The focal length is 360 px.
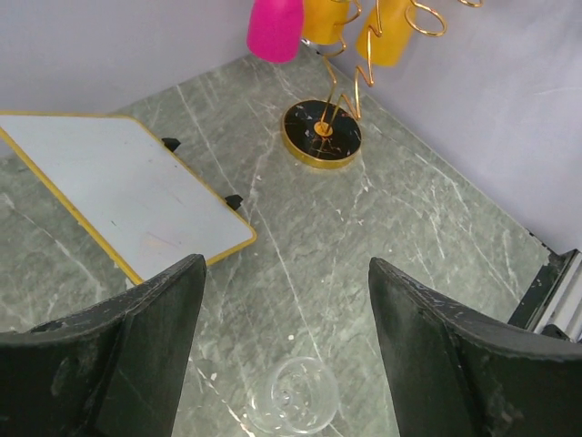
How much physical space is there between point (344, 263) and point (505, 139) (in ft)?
1.30

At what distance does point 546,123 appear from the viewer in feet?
1.94

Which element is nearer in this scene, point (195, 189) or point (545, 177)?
point (195, 189)

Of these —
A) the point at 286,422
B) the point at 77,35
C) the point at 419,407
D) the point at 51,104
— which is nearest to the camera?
the point at 419,407

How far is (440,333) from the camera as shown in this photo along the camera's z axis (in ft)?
0.27

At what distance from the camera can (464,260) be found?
2.008 feet

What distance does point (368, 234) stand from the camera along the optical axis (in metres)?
0.60

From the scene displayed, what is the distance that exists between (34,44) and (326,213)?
1.537ft

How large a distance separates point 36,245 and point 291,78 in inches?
21.68

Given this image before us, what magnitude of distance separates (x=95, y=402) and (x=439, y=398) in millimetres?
76

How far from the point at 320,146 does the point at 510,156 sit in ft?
1.19

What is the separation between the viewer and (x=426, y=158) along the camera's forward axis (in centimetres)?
71.6

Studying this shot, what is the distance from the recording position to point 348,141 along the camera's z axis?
26.17 inches

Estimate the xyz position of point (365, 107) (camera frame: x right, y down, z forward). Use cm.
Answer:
(15.9, -23.9, 75.2)

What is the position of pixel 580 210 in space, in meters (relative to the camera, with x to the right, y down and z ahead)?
(0.518, -0.018, 0.627)

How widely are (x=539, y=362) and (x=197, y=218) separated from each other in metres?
0.45

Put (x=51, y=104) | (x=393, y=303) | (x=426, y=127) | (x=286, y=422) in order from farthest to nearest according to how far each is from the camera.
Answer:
1. (x=426, y=127)
2. (x=51, y=104)
3. (x=286, y=422)
4. (x=393, y=303)

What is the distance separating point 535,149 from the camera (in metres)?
0.63

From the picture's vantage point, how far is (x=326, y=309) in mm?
518

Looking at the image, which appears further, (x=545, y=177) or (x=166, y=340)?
(x=545, y=177)

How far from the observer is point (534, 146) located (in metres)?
0.62

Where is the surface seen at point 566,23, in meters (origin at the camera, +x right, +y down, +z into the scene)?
(0.398, -0.285, 0.510)

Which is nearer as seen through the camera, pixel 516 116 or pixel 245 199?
pixel 245 199
